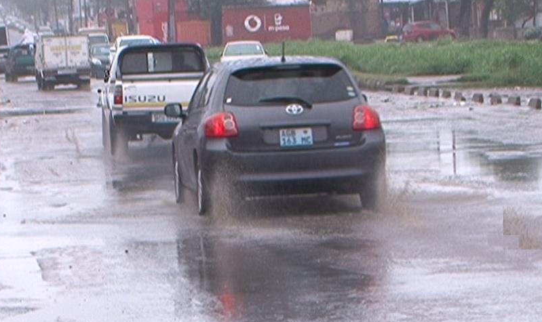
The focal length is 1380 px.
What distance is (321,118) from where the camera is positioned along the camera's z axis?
43.0 feet

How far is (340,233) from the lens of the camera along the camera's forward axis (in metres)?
12.1

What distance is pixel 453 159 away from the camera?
18.3 metres

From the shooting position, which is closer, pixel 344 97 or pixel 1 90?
pixel 344 97

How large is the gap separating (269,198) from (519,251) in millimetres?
4382

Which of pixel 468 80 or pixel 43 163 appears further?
pixel 468 80

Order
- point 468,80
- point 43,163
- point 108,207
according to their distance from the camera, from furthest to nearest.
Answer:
1. point 468,80
2. point 43,163
3. point 108,207

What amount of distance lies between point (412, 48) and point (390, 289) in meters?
42.0

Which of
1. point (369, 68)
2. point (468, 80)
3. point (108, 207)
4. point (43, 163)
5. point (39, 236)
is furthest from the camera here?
point (369, 68)

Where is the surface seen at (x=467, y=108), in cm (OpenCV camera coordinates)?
(424, -114, 3003)

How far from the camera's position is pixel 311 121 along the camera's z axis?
1308cm

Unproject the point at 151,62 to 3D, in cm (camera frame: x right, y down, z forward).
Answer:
(-199, -165, 2309)

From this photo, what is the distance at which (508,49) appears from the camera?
144 ft

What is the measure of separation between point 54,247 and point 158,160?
29.7 ft

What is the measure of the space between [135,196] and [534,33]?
64.9 metres

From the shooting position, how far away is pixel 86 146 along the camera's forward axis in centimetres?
2398

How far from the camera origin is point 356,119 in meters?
13.2

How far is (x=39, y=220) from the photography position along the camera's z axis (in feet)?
45.3

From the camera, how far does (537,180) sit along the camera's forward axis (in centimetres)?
1528

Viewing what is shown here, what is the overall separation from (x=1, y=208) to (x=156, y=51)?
27.1 ft

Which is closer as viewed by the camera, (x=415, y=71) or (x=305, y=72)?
(x=305, y=72)

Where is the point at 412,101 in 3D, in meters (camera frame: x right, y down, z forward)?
(3.47, -1.46, 33.96)

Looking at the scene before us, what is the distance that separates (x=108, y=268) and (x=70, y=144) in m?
14.0
